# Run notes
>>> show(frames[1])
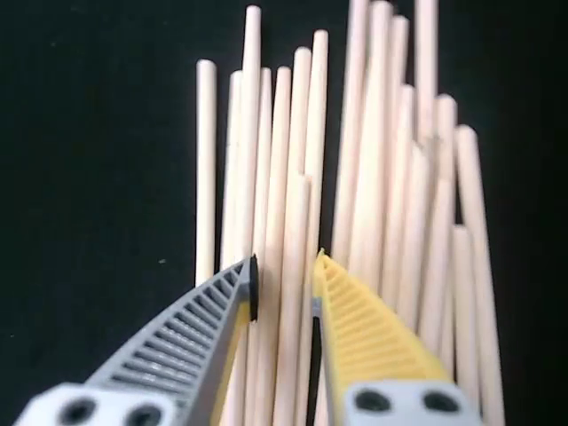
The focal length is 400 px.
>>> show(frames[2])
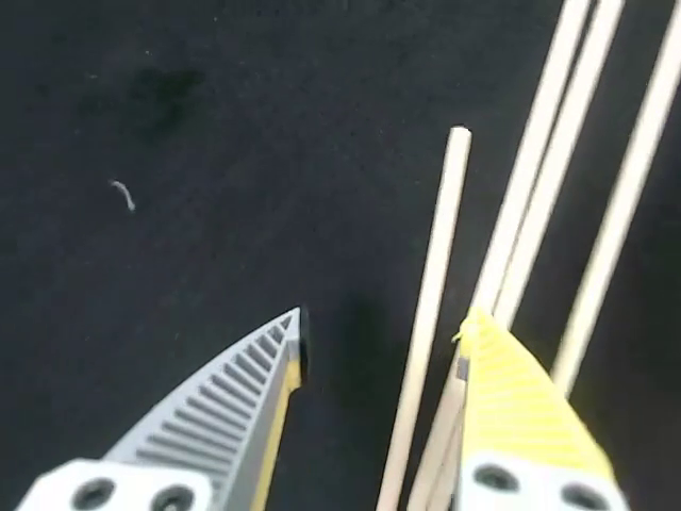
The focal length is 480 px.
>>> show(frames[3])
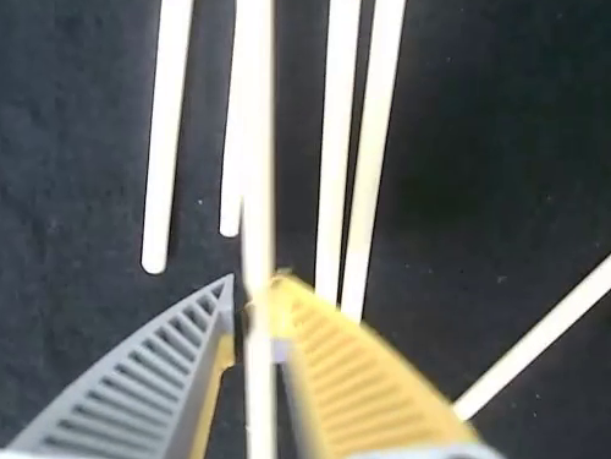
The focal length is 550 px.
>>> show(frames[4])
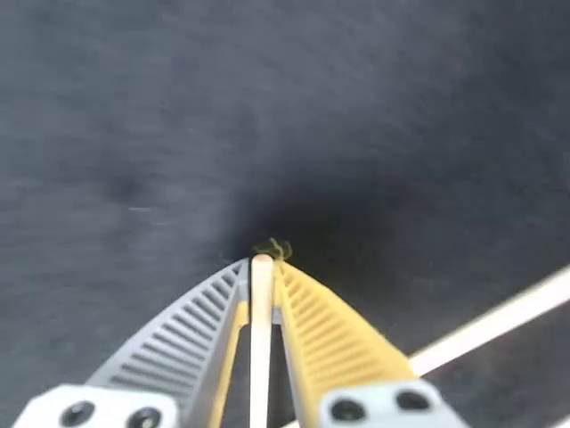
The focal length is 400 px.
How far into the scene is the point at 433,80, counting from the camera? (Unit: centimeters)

9.9 cm

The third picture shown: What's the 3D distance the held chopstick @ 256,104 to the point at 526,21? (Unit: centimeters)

5.9 cm

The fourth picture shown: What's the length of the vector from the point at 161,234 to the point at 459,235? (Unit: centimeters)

8.9 cm

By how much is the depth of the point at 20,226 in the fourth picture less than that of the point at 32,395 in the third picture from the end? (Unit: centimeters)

2.8 cm

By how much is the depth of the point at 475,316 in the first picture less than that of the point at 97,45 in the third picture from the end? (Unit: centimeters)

2.9 cm

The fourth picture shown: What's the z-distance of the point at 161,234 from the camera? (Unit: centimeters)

12.2 cm

